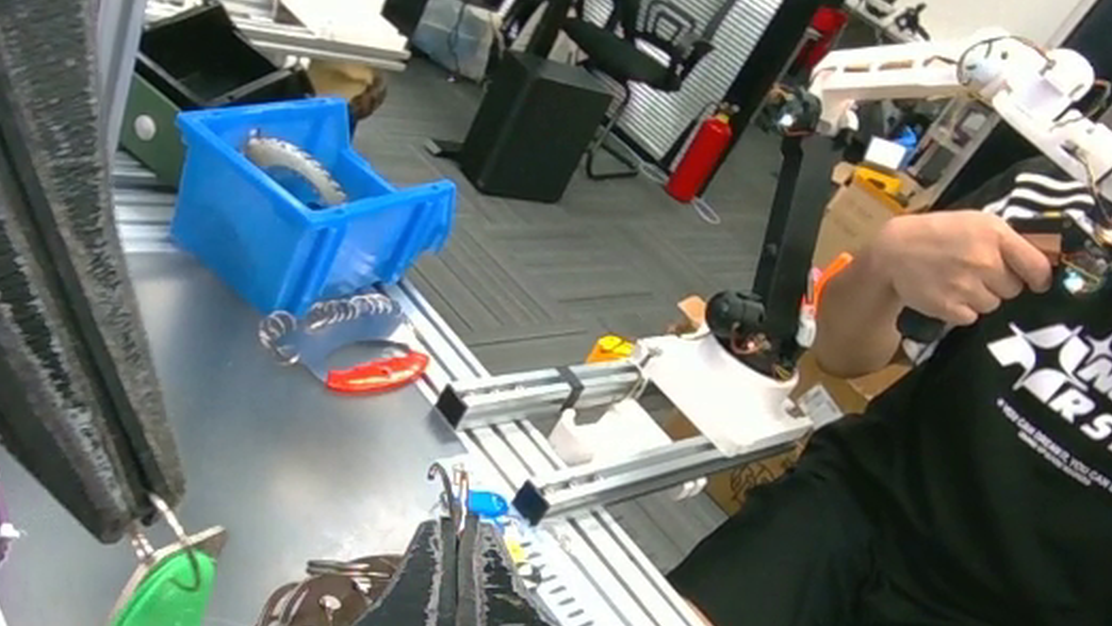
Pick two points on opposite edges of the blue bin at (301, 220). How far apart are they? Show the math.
True size ~ 25.0 cm
Opposite edges: (175, 207), (454, 207)
Size in the image = 454 - 175 = 279 px
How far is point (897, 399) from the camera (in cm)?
107.1
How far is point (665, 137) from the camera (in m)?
4.094
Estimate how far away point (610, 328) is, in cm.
280.3
